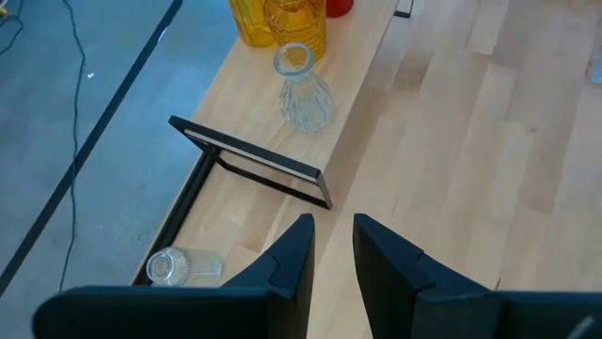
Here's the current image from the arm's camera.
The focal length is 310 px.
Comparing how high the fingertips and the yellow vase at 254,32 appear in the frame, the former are lower.
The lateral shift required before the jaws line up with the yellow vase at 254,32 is 7.5 cm to the left.
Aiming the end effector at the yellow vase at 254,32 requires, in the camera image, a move up.
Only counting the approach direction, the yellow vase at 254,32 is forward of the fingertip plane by 33.2 cm.
